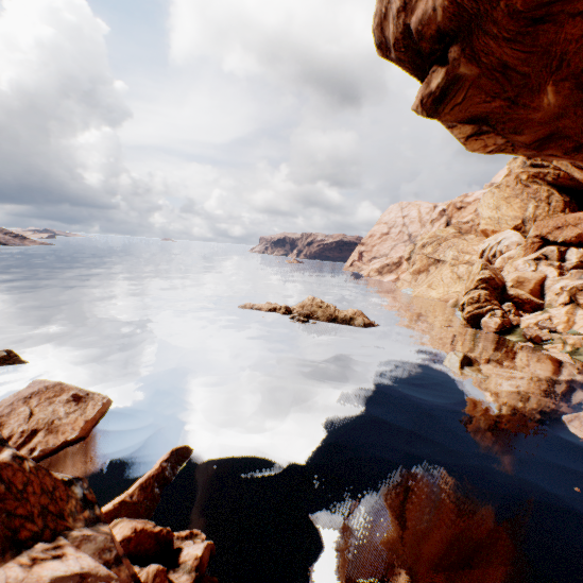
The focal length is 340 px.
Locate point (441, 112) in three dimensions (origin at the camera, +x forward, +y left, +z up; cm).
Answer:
(2137, -899, 1080)

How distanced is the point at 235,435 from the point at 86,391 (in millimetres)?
6833

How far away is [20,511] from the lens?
3541 mm

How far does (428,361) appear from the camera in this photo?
2912 cm

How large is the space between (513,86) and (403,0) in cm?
844

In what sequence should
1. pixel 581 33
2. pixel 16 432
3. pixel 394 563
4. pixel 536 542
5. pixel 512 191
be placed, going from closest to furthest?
pixel 394 563 < pixel 536 542 < pixel 16 432 < pixel 581 33 < pixel 512 191

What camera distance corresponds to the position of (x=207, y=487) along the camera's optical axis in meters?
12.0

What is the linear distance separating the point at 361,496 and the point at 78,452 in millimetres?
11267

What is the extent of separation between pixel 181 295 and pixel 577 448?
44909 mm

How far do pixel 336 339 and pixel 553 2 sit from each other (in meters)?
25.6

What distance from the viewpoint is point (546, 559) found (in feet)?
34.9

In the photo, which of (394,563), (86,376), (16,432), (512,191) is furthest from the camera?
(512,191)

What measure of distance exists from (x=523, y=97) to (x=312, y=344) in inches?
858

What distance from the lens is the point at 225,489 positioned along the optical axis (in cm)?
1203

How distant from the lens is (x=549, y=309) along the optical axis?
4106 centimetres

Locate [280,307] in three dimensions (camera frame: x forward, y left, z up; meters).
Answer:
(44.09, 1.49, -2.17)

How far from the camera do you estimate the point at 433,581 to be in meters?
9.48

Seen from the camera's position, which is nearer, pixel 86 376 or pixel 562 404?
pixel 86 376

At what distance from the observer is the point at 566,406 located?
22.5 meters

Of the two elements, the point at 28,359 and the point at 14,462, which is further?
the point at 28,359

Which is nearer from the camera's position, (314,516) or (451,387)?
(314,516)

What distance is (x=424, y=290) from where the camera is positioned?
7029 cm

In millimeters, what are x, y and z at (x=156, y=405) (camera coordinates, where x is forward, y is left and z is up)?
(17445, 7158, -6036)
